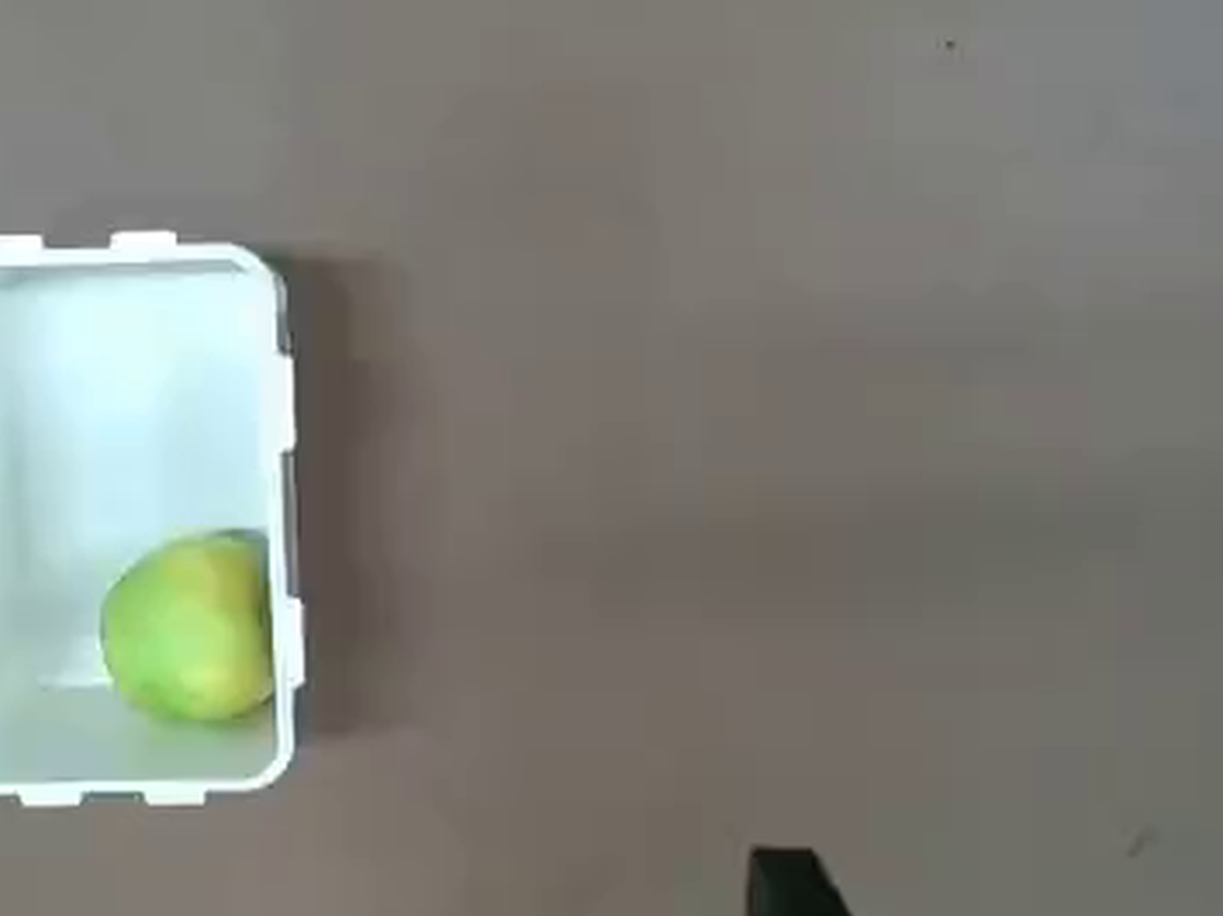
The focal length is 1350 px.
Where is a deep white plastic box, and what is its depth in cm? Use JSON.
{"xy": [88, 523], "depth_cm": 62.8}
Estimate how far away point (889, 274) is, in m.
0.610
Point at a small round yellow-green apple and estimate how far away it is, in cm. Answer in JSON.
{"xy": [191, 627], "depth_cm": 56.7}
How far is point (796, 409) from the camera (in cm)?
61.9
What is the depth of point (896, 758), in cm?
64.4
